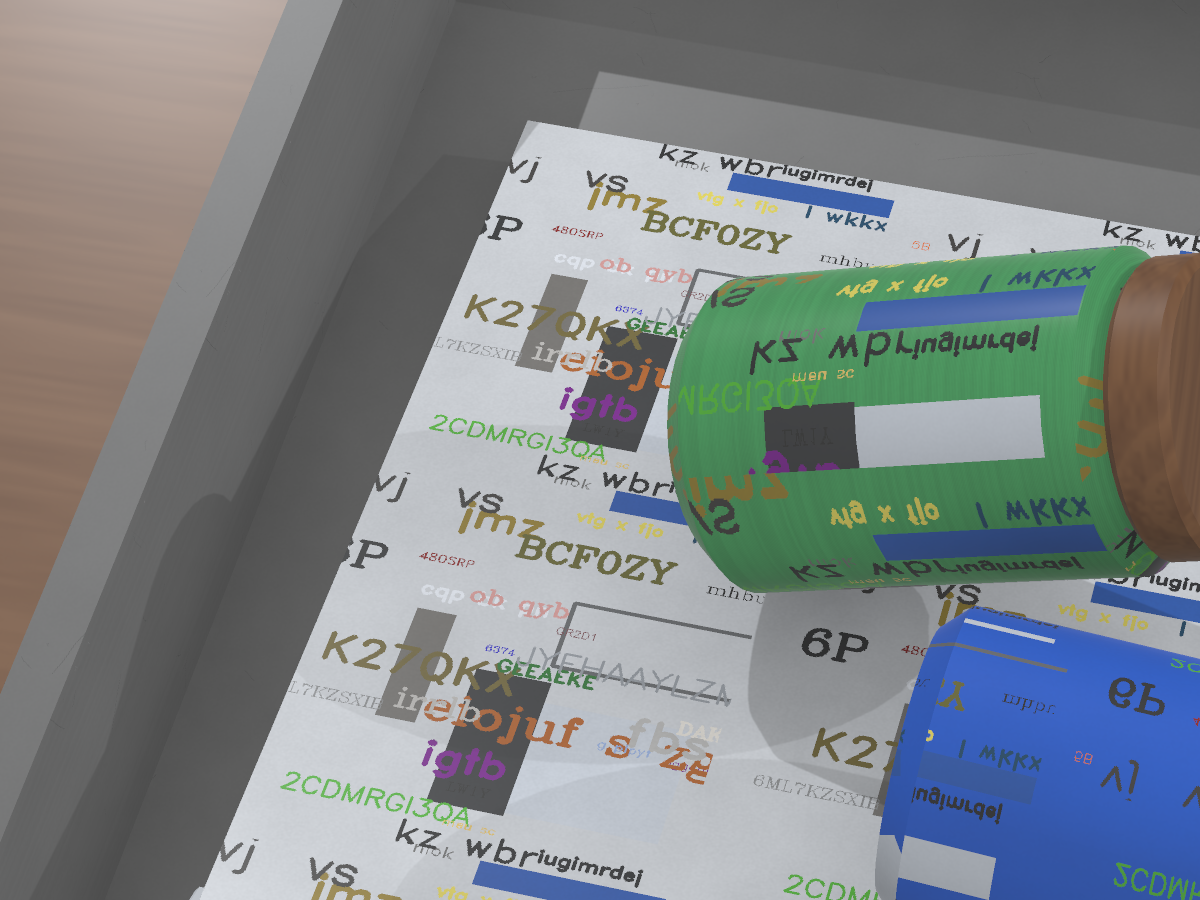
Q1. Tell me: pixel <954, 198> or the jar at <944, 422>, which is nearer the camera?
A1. The jar at <944, 422>

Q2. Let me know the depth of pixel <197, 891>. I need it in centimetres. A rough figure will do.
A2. 95 centimetres

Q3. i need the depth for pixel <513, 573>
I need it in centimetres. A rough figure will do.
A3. 100 centimetres

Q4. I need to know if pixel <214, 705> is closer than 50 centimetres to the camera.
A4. No

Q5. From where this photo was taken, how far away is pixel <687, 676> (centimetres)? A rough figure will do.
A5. 97 centimetres

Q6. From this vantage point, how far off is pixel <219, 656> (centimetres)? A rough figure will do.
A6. 105 centimetres

